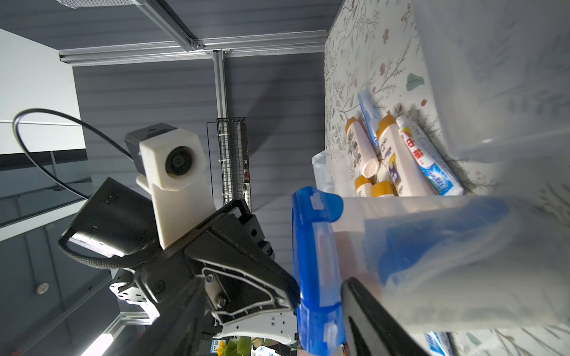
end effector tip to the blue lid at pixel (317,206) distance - 4.4 centimetres
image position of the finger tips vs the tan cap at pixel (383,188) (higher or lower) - lower
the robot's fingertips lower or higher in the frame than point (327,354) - higher
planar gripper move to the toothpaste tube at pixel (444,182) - right 14.9 centimetres, then up 0.3 centimetres
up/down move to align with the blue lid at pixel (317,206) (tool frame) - up 2.3 centimetres
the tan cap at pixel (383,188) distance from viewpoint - 27.2 centimetres
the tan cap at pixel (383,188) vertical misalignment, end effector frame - down 4.9 centimetres
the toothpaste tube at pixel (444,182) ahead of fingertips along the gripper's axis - 9.6 centimetres
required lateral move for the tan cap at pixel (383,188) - right
